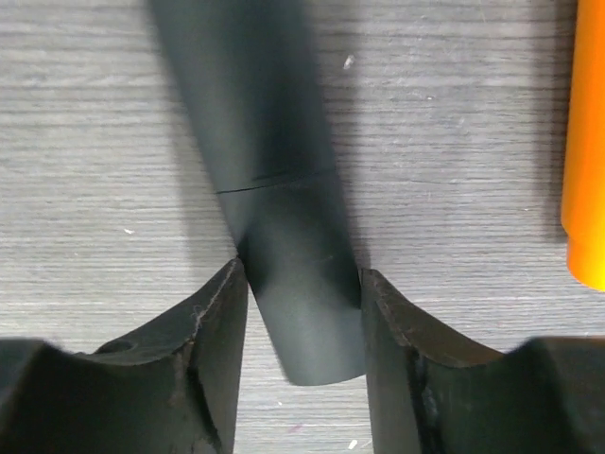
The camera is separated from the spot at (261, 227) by 5.2 inches.
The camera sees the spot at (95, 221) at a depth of 5.6 inches.
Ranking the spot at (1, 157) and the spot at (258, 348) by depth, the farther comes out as the spot at (258, 348).
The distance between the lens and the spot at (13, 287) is 6.2 inches.
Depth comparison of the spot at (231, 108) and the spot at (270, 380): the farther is the spot at (270, 380).
